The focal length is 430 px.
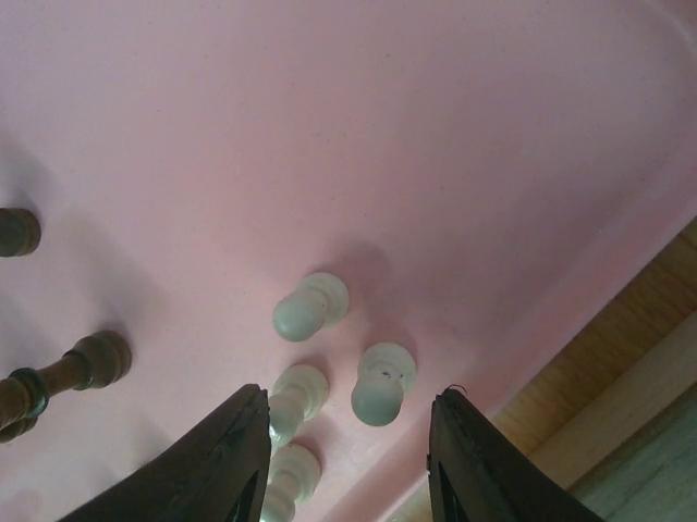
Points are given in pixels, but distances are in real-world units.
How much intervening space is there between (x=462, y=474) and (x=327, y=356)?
0.199 ft

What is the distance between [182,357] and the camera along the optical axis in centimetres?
13.6

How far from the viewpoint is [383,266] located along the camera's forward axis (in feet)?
0.390

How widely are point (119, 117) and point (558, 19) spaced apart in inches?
4.99

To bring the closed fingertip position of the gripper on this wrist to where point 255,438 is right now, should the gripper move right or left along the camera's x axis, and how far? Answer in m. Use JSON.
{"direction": "left", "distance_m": 0.019}

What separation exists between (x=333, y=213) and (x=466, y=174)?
37 mm

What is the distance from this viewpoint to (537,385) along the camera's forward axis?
0.115 metres

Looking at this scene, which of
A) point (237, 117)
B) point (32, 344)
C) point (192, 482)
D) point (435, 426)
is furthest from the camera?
point (32, 344)

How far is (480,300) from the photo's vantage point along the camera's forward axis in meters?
0.114

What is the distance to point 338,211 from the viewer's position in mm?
120

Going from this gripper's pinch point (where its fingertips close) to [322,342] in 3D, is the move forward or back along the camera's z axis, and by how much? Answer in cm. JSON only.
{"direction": "forward", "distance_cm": 3.0}

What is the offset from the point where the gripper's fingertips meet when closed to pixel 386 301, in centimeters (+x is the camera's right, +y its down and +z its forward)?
(0.9, -2.2, 2.4)

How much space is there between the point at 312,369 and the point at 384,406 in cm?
3.5

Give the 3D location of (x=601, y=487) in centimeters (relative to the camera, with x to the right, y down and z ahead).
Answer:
(5.6, 5.0, 9.4)

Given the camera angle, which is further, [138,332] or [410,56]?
[138,332]

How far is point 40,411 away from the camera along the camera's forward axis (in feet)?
0.368

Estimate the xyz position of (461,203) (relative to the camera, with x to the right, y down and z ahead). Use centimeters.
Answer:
(3.0, -1.5, 11.3)

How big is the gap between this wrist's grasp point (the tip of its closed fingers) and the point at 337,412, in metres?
0.033

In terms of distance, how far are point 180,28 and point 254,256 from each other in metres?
0.070

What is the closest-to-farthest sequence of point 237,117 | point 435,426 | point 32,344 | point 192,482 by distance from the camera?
1. point 192,482
2. point 435,426
3. point 237,117
4. point 32,344

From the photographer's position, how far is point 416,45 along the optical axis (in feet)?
0.364

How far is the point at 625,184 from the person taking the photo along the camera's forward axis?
0.340 feet

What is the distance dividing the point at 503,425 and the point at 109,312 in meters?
0.128

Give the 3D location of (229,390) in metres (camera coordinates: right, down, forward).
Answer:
(-0.038, 0.041, 0.134)

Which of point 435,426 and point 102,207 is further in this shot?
point 102,207

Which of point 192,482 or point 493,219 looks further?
point 493,219

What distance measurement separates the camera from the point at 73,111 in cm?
13.5
